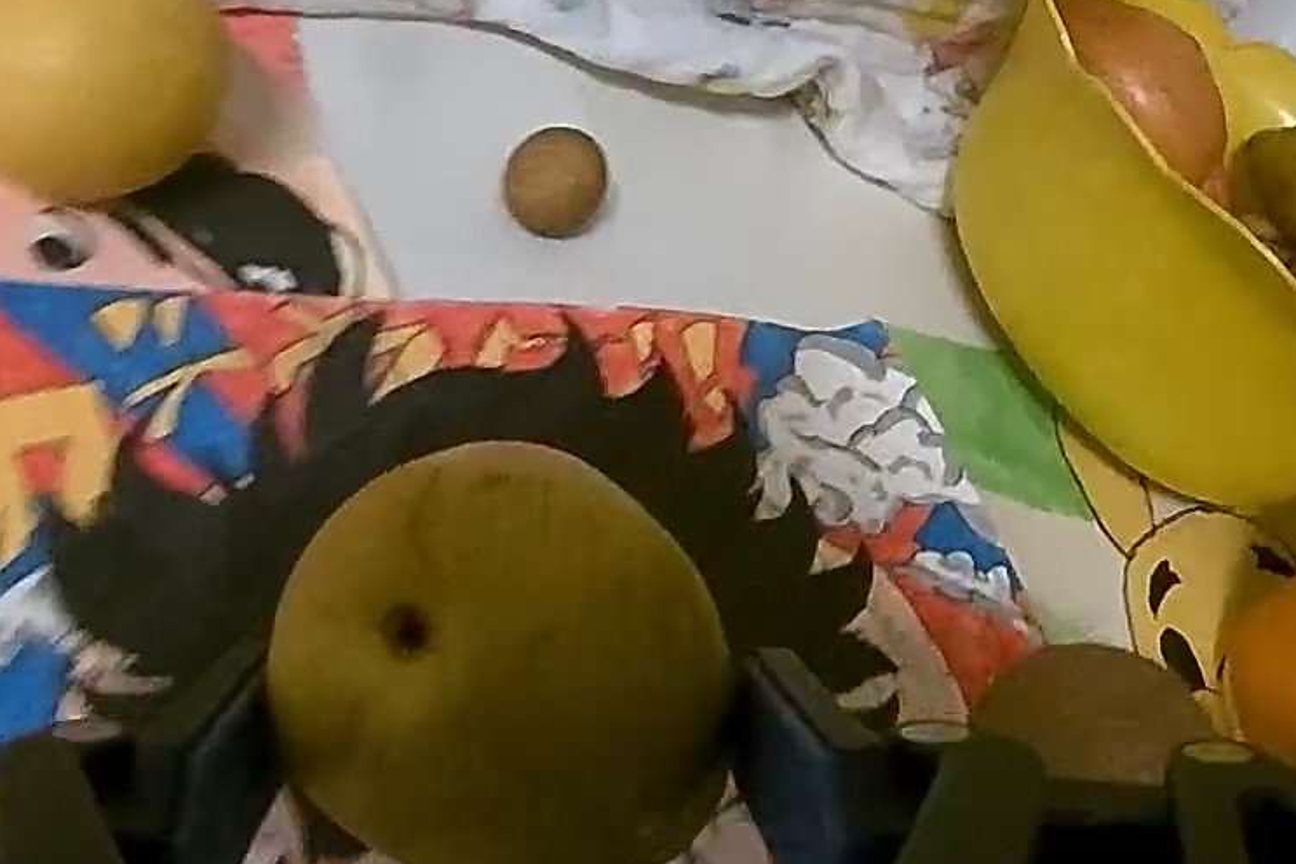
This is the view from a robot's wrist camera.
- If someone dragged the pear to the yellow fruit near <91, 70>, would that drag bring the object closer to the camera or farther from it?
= farther
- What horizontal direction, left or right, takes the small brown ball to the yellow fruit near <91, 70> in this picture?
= left
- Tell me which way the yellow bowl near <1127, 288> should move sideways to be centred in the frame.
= left
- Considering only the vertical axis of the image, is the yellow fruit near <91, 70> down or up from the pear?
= up
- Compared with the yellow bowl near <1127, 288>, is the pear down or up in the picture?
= down
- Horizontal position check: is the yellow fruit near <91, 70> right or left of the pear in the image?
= left
